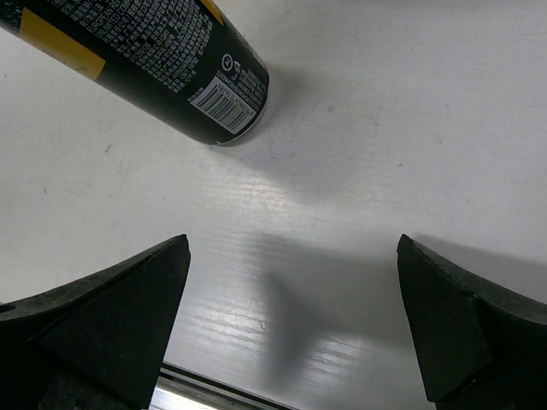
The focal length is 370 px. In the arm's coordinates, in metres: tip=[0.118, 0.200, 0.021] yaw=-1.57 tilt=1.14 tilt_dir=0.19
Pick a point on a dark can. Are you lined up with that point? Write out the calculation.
Dark can: pixel (155, 42)
Going straight down, the gripper lands at: (310, 252)
Error right in the image ≈ -0.029 m
Error up in the image ≈ 0.068 m
Image right, in the arm's axes = (cos(yaw), sin(yaw)) = (cos(-1.57), sin(-1.57)) = (0.001, -1.000)
Image up, in the arm's axes = (-sin(yaw), cos(yaw)) = (1.000, 0.001)
Move = error right × image right + error up × image up = -0.029 × (0.001, -1.000) + 0.068 × (1.000, 0.001) = (0.068, 0.029) m
Target = tip + move = (0.118, 0.200) + (0.068, 0.029) = (0.186, 0.229) m
Length of the move = √(0.068² + 0.029²) = 0.074 m
Lined up (within 0.02 m)? 0.074 ≥ 0.02, so no
